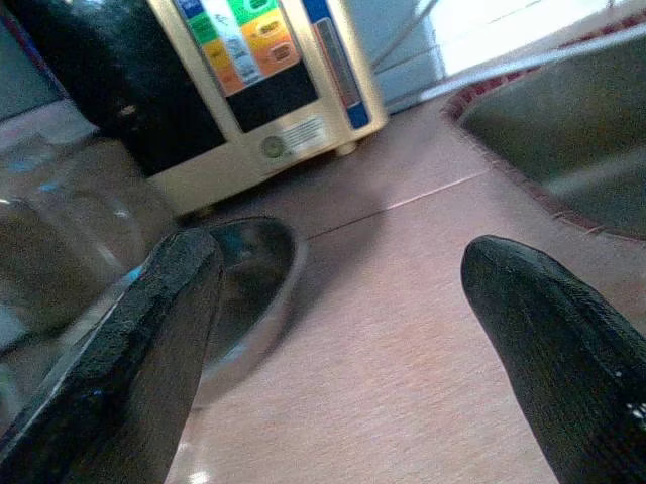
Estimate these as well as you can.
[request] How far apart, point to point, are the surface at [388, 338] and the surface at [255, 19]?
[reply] About 26 centimetres
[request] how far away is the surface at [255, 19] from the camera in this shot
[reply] About 31 centimetres
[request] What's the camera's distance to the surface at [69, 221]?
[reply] About 27 centimetres
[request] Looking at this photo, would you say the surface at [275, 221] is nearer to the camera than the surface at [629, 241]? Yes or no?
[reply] No
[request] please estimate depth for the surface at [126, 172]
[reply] About 32 centimetres
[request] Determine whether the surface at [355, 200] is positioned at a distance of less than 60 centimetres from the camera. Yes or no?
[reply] Yes
